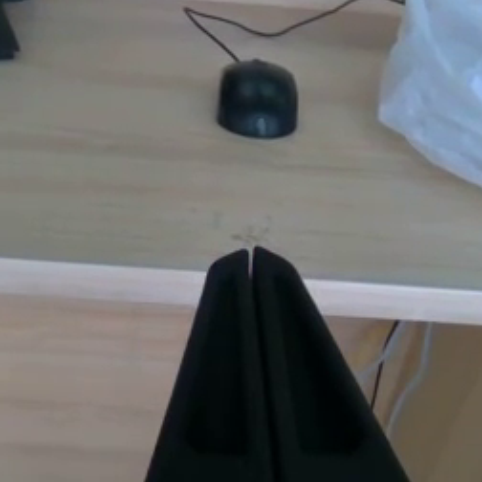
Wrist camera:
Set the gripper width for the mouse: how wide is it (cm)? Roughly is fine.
5

